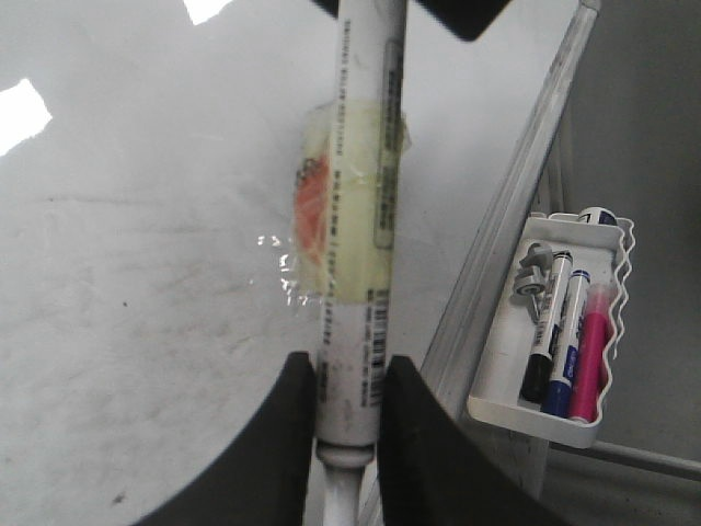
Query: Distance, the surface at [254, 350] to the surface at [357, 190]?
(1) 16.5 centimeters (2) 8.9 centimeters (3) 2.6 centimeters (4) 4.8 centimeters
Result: 2
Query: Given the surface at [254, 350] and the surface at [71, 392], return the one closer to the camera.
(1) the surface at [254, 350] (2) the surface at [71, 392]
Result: 2
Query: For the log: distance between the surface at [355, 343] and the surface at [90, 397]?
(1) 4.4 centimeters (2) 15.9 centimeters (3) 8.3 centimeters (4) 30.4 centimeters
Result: 3
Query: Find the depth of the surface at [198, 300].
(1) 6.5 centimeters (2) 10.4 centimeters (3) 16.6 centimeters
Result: 3
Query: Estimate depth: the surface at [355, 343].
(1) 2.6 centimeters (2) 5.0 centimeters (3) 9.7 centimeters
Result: 3
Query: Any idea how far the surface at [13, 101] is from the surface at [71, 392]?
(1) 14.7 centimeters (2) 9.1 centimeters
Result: 2
